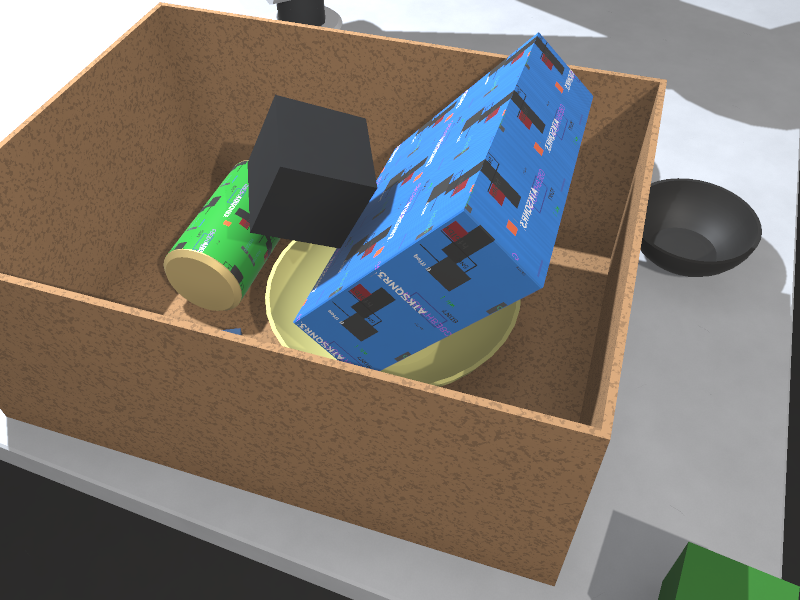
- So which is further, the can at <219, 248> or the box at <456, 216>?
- the can
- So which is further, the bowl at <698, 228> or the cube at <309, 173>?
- the bowl
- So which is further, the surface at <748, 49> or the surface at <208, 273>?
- the surface at <748, 49>
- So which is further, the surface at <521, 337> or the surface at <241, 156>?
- the surface at <241, 156>
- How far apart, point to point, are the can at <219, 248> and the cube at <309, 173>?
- around 15.3 cm
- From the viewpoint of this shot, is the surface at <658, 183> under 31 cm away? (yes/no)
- no
